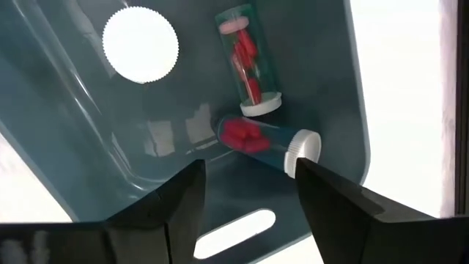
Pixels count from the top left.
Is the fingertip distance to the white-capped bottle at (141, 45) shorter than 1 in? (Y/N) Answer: N
